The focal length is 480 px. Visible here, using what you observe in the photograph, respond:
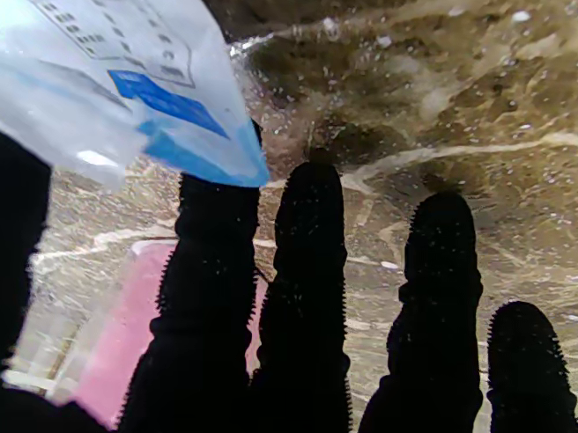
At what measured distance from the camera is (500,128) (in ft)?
0.377

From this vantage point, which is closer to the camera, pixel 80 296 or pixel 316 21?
pixel 316 21

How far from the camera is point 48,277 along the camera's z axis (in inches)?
11.62

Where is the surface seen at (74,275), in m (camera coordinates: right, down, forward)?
(-0.127, 0.035, 0.279)

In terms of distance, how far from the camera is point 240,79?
122 mm

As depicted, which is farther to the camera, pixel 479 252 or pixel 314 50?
pixel 479 252

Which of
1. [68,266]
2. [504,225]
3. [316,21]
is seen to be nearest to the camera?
[316,21]

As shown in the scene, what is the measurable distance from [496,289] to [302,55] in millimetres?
113

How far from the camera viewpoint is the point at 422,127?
0.396ft

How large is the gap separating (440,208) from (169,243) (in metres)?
0.122

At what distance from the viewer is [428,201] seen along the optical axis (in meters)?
0.137

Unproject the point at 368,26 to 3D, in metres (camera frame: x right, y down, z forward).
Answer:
(0.017, -0.040, 0.102)

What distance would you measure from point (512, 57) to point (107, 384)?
0.161 metres

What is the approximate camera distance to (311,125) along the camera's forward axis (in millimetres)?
129

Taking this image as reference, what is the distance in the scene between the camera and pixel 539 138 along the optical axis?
4.52 inches

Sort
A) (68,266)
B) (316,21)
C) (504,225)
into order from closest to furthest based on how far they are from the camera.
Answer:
(316,21), (504,225), (68,266)

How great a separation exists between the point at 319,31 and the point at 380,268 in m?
0.102

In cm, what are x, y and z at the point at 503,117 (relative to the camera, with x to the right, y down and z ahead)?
(4.9, -2.3, 11.2)

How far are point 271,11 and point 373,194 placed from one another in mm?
65

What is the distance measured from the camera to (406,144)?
0.416ft

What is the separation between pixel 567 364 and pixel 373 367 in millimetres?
97

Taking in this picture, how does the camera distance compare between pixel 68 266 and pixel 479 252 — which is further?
pixel 68 266

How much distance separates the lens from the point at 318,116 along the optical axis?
0.415 feet
